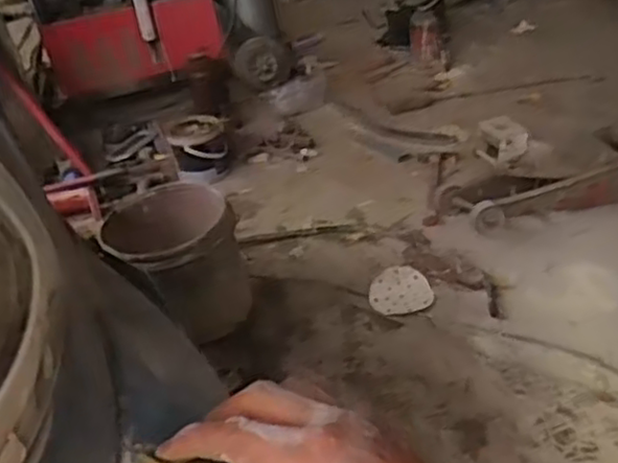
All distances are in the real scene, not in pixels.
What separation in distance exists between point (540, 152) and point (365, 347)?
63.3 cm

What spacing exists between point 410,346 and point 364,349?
0.096m

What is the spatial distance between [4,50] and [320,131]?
0.964 m

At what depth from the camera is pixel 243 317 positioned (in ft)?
5.110

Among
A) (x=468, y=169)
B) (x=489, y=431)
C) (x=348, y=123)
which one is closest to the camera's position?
(x=489, y=431)

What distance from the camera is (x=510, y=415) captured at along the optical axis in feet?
3.880

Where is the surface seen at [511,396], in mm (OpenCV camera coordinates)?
(363, 296, 1214)

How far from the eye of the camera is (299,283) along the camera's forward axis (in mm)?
1653

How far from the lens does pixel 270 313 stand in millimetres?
1569

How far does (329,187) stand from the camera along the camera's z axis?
6.759 ft

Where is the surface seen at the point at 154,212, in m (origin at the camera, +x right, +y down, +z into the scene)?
(-0.322, -0.037, 1.559)

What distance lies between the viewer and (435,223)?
1.838 meters

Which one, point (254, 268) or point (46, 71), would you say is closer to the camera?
point (254, 268)

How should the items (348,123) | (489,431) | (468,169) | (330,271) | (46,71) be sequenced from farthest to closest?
(46,71), (348,123), (468,169), (330,271), (489,431)

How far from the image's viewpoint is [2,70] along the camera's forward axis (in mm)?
2235

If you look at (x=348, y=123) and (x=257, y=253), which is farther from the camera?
(x=348, y=123)

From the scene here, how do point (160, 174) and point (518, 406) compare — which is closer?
point (518, 406)

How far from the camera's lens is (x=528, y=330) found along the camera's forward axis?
1381mm

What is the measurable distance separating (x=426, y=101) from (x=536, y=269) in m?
1.147

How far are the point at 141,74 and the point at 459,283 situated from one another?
1.664 meters

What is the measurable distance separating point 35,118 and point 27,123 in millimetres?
65

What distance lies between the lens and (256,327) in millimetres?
1535

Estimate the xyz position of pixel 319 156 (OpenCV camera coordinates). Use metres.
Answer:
(0.038, -0.238, 2.306)
